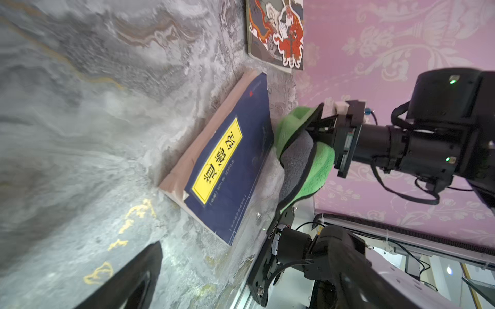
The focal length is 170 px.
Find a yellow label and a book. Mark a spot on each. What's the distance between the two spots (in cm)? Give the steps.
Yellow label: at (215, 164), depth ≈ 19.2 cm
Book: at (210, 181), depth ≈ 18.8 cm
Gap across the image ≈ 1.8 cm
Depth gap = 19.2 - 18.8 = 0.4 cm
Distance = √(gap across the image² + depth gap²) = √(1.8² + 0.4²) = 1.8 cm
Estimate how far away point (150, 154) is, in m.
0.156
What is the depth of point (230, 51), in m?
0.245
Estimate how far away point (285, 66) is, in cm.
34.2
